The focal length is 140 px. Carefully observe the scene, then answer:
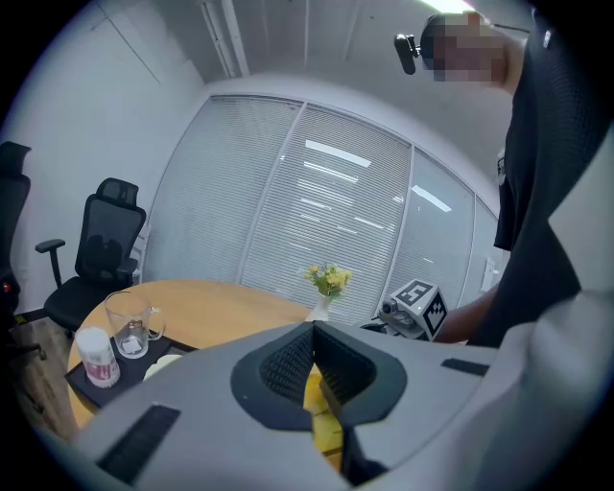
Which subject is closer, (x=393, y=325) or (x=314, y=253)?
(x=393, y=325)

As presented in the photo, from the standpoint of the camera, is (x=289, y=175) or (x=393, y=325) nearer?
(x=393, y=325)

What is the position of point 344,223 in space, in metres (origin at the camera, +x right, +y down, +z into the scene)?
(0.266, -0.170, 1.035)

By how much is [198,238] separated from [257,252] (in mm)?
516

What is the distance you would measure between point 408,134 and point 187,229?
7.482 ft

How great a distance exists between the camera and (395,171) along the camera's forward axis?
41.96 inches

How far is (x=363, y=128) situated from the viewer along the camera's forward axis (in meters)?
1.061

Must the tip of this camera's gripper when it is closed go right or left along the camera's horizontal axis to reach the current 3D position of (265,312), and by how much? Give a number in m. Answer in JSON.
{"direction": "left", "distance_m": 0.219}

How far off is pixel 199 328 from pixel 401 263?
4.312 feet

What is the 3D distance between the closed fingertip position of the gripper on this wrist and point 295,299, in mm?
963

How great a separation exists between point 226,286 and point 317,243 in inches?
25.75

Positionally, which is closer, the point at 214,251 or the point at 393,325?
the point at 393,325

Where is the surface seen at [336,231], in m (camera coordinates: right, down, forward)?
(0.200, -0.112, 1.031)

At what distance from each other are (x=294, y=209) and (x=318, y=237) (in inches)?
10.59

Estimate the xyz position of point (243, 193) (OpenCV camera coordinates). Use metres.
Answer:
(-0.491, -0.406, 0.998)

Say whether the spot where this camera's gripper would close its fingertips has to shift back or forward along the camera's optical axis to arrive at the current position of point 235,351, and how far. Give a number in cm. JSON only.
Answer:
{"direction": "back", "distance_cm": 4.6}

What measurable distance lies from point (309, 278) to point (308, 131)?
3.903 feet

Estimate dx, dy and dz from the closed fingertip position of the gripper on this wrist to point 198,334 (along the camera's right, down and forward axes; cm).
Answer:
(-34.5, 21.3, 22.8)

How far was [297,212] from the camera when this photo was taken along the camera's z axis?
1.019 meters

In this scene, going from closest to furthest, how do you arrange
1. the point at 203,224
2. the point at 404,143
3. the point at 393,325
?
the point at 393,325, the point at 203,224, the point at 404,143

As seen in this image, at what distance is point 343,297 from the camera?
1.032 metres

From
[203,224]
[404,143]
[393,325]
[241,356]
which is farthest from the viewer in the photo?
[404,143]

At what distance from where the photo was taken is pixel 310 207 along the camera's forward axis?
1023 millimetres

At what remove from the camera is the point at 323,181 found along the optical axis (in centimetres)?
103.1

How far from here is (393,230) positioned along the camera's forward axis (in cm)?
105.7

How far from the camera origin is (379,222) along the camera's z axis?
1050 millimetres

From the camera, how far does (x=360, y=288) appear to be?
3.413 ft
